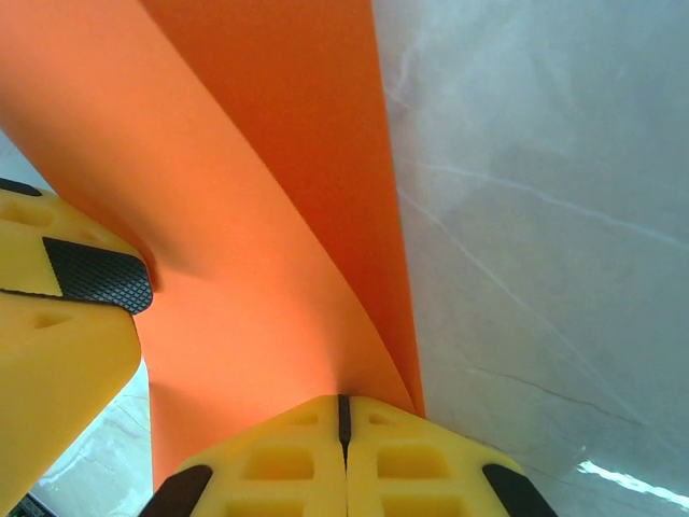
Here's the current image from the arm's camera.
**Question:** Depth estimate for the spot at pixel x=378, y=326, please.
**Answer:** 7.7cm

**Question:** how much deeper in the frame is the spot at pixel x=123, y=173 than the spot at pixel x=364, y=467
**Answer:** 3.2cm

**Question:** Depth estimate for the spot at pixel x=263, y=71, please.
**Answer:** 6.6cm

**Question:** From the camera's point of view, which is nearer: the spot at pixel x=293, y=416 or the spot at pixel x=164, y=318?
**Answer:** the spot at pixel x=293, y=416

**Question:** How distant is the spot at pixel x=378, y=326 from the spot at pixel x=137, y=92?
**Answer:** 6.4cm

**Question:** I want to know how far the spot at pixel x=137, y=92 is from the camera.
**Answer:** 8.0cm

